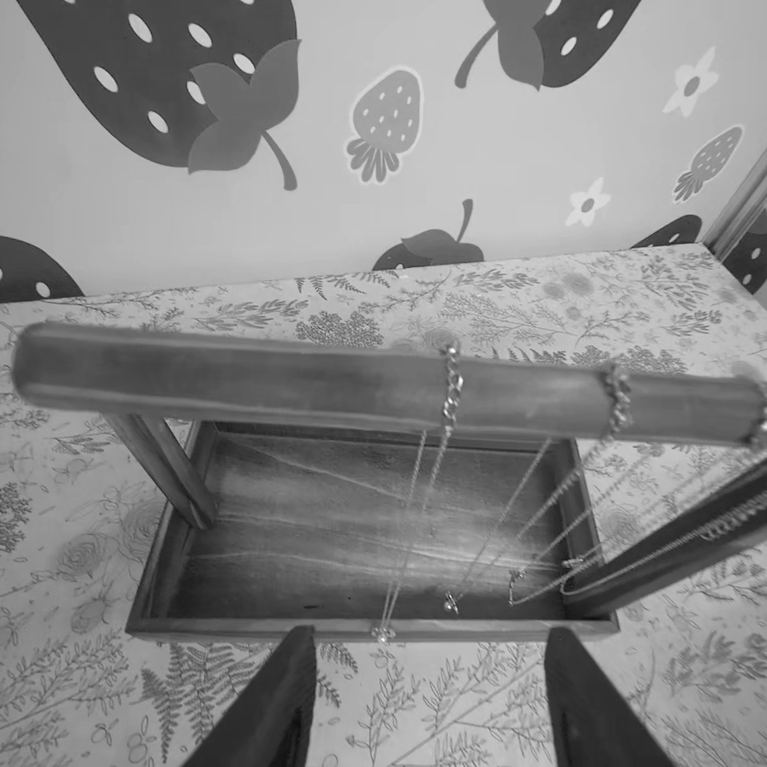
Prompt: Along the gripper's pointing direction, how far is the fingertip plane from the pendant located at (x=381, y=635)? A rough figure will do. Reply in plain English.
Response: In the pointing direction, the distance still to close between the jaws and the pendant located at (x=381, y=635) is 0.12 m.

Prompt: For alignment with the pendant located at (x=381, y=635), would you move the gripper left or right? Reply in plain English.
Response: To bring the tool in line with the pendant located at (x=381, y=635), nudge it left.

